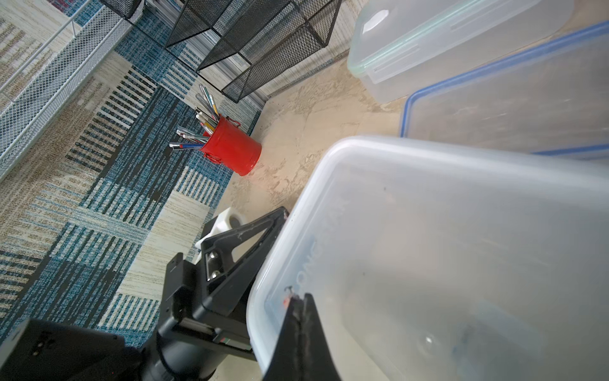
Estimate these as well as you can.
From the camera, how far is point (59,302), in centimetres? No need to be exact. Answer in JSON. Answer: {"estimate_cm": 45}
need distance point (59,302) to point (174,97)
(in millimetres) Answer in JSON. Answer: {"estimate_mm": 506}
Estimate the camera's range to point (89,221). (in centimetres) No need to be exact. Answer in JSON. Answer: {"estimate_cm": 48}
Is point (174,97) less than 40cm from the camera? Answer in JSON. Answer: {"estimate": false}
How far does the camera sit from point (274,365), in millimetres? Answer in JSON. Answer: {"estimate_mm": 61}
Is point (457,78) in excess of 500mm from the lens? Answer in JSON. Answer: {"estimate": false}
